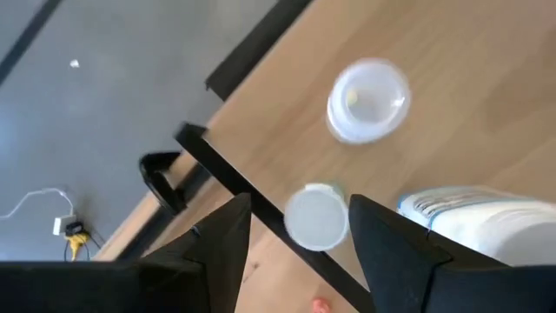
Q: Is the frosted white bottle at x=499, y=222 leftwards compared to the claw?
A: Nope.
